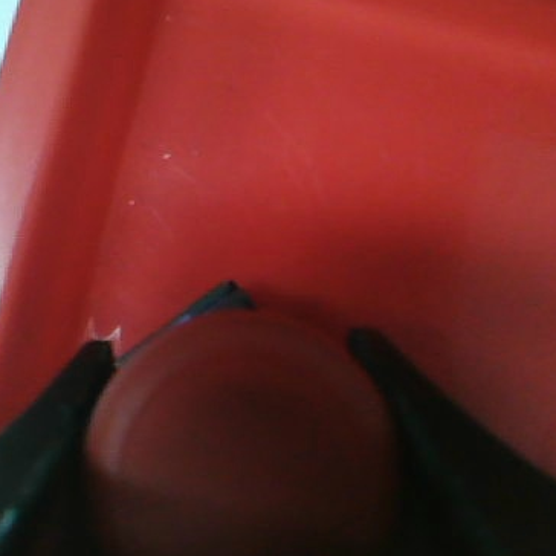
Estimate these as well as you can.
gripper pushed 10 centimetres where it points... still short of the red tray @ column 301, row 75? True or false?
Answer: false
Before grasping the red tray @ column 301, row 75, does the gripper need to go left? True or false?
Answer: false
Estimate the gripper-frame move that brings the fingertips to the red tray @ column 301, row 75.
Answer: right by 1.3 centimetres, then up by 3.5 centimetres, then forward by 7.2 centimetres
